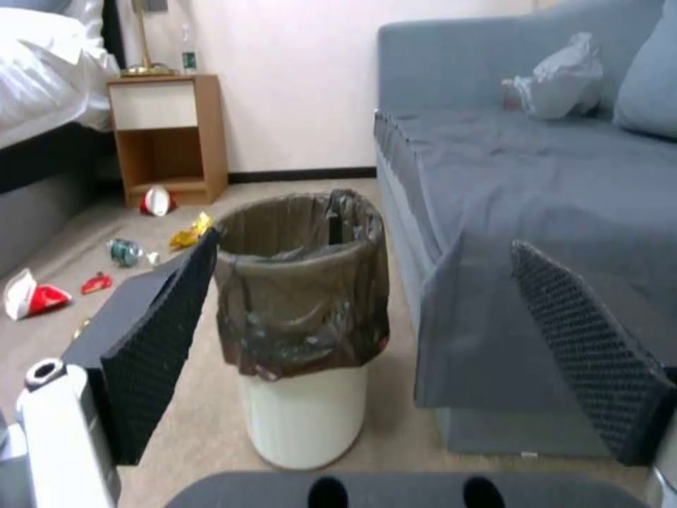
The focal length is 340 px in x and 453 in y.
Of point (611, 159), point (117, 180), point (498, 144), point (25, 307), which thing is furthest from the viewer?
point (117, 180)

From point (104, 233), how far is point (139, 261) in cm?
36.6

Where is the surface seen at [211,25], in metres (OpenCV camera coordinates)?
(-0.593, -0.789, 1.571)

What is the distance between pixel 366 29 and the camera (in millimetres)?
1586

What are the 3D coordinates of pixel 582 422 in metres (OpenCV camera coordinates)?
(0.340, 0.179, 0.473)

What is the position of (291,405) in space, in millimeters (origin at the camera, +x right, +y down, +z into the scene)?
(-63, 151, 449)

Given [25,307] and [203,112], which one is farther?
[203,112]

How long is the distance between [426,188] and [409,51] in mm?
1159

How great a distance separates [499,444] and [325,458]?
253mm

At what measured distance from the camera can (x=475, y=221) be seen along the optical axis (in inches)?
15.27

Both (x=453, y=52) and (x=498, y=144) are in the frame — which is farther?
(x=453, y=52)

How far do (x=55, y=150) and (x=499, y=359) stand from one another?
4.918 feet

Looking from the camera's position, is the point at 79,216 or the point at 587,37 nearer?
the point at 587,37

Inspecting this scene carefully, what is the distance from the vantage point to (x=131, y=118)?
1.401 m

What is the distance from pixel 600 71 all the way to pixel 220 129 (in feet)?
4.866

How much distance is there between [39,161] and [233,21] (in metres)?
0.884

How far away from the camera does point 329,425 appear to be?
47.7 centimetres

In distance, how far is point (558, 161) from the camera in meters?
0.558

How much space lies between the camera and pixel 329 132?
5.687 feet

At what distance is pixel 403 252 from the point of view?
75.2 cm

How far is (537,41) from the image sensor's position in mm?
1305

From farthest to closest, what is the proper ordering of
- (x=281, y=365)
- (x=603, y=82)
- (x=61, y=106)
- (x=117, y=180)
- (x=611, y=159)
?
(x=117, y=180), (x=61, y=106), (x=603, y=82), (x=611, y=159), (x=281, y=365)

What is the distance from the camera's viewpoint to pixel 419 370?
0.411 meters
